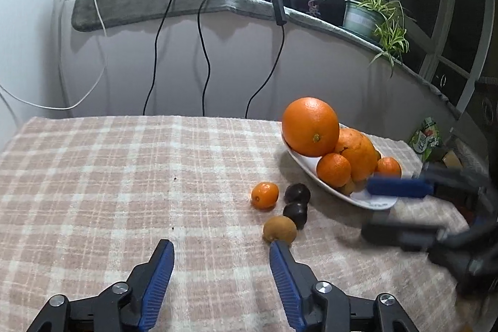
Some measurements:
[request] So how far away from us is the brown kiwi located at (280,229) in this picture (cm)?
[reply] Maybe 17.2cm.
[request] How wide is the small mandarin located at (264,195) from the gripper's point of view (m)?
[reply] About 0.026m.
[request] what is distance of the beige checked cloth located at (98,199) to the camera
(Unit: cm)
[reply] Roughly 18.7cm.
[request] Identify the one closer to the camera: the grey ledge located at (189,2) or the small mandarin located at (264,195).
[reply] Pretty sure it's the small mandarin.
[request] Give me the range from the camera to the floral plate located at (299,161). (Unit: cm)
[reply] The depth is 22.0cm.
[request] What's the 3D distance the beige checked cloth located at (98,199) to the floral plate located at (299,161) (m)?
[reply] My estimate is 0.201m.
